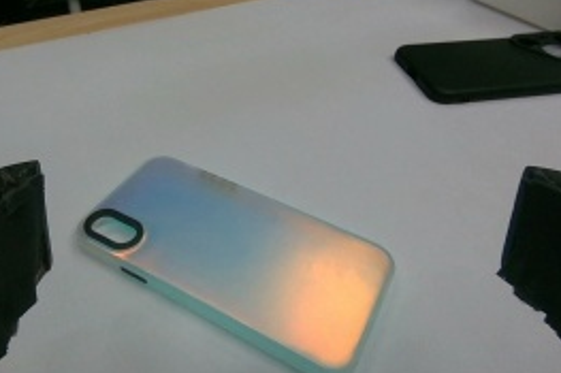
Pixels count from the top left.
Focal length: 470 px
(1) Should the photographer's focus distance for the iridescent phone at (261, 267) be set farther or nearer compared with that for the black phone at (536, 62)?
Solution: nearer
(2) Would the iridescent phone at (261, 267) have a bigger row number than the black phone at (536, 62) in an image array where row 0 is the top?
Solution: yes
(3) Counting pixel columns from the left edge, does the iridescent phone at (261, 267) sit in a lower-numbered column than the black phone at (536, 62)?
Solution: yes
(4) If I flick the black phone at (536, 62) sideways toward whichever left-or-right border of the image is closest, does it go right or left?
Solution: right
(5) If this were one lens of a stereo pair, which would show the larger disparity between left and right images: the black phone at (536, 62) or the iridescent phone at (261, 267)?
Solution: the iridescent phone
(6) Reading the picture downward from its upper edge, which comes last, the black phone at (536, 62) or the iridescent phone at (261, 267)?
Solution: the iridescent phone
